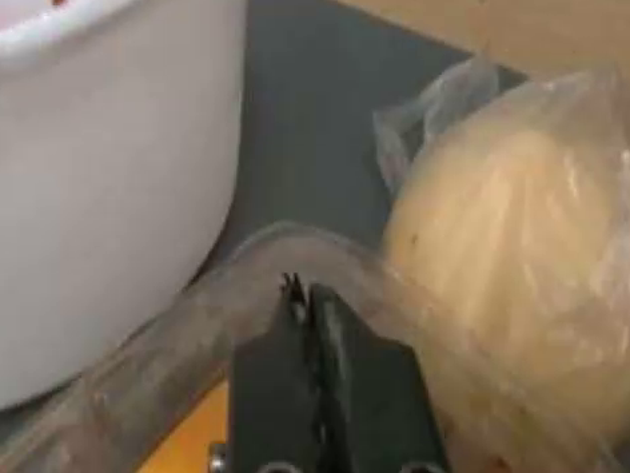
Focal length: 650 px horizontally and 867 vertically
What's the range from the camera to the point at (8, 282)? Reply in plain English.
About 16.8 cm.
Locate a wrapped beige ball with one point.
(546, 247)
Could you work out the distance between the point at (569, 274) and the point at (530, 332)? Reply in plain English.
About 1.3 cm.
